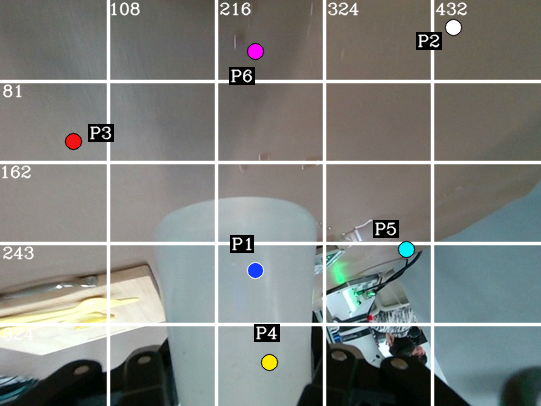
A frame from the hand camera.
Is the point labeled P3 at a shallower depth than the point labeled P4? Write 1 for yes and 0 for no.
0

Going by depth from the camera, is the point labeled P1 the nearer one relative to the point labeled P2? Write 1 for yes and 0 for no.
1

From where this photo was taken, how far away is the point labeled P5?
About 97.9 cm from the camera.

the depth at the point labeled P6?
Estimated at 19.0 cm.

